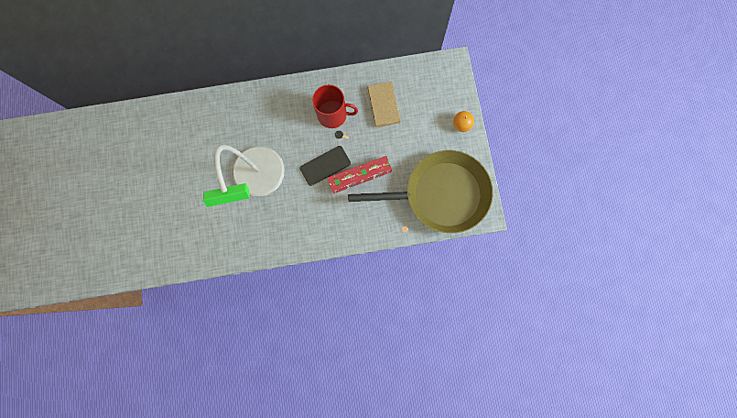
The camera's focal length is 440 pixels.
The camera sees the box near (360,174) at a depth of one hundred twenty-six centimetres.
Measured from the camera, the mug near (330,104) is one hundred thirty-three centimetres away.
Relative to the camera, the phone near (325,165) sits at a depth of one hundred twenty-nine centimetres.
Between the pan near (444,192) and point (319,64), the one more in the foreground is the pan near (444,192).
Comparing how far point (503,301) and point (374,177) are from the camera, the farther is point (503,301).
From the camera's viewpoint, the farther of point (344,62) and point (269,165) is point (344,62).
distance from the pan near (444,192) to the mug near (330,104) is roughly forty-three centimetres
